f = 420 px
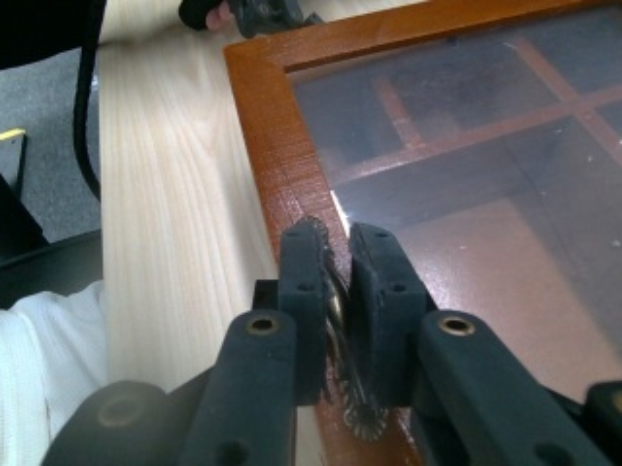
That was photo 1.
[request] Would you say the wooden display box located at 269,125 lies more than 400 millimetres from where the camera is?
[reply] No.
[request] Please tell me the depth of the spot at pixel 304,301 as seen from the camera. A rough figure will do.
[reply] 79 millimetres.
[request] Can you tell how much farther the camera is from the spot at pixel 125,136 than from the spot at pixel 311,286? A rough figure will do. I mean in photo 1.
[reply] 191 millimetres.
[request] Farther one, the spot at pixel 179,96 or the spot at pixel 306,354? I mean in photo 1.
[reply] The spot at pixel 179,96.
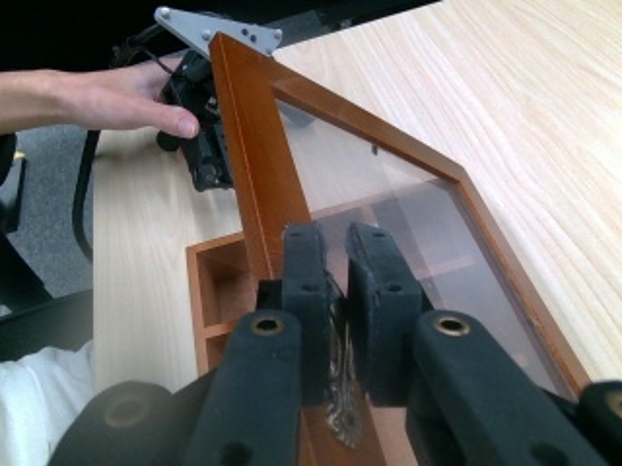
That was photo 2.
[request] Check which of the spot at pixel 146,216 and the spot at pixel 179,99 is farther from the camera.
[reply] The spot at pixel 146,216.
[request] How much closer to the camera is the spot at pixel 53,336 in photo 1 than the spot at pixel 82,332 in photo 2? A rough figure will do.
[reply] 184 millimetres.
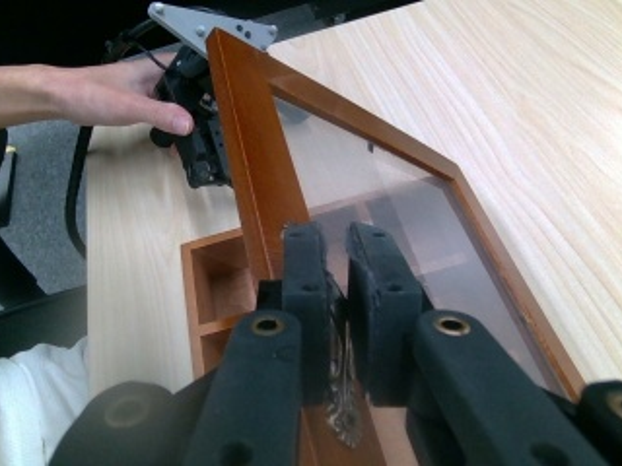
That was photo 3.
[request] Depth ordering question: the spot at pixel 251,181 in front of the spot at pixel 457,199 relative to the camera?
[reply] Yes.
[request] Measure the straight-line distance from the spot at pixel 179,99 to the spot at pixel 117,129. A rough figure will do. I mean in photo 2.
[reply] 60 millimetres.
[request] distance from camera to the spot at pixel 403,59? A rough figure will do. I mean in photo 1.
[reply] 209 millimetres.
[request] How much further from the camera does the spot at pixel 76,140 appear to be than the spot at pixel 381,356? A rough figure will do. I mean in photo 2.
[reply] 1268 millimetres.
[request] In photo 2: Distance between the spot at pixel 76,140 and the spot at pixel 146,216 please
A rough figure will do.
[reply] 1187 millimetres.
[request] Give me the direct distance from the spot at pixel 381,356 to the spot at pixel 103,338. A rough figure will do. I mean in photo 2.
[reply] 302 millimetres.
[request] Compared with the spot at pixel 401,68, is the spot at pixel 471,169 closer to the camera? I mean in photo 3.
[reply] Yes.
